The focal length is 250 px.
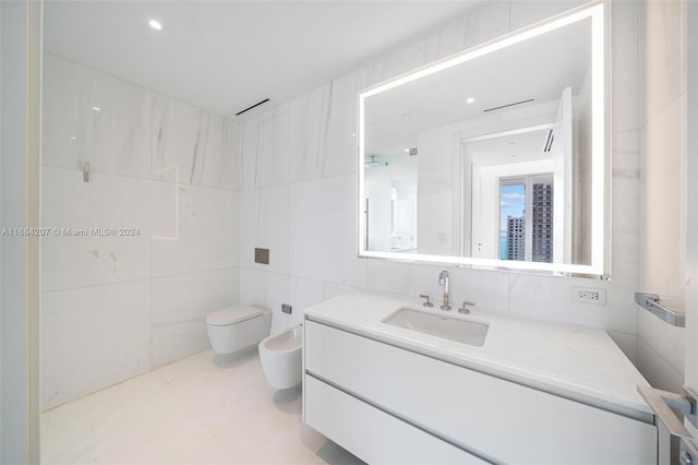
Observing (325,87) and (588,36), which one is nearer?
(588,36)

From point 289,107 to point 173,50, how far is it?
0.87 meters

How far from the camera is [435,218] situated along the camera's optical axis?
1580 millimetres

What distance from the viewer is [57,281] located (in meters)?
1.69

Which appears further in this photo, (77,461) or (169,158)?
(169,158)

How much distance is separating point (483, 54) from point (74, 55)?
103 inches

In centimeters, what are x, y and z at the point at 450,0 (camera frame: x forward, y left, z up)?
(129, -52, 119)

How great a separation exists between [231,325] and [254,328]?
0.23 meters

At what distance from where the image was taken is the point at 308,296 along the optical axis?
214 cm

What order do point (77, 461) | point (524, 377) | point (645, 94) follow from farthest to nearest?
point (77, 461)
point (645, 94)
point (524, 377)

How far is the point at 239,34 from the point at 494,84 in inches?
60.2

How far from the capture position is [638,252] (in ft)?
3.43

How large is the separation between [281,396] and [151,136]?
7.73ft

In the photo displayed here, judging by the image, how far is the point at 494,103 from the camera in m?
1.37

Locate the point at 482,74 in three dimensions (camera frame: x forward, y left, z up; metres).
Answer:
(1.40, -0.75, 0.88)

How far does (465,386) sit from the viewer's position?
92 cm

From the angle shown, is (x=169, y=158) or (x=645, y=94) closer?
(x=645, y=94)

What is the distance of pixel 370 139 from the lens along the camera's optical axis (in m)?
1.82

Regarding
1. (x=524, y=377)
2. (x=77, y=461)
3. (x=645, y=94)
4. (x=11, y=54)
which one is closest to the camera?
(x=11, y=54)

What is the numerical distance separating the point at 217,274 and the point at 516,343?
8.41ft

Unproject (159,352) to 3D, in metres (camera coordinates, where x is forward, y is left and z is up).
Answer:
(2.17, 1.64, -1.04)

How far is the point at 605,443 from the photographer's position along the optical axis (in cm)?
71

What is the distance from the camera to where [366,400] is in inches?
45.9
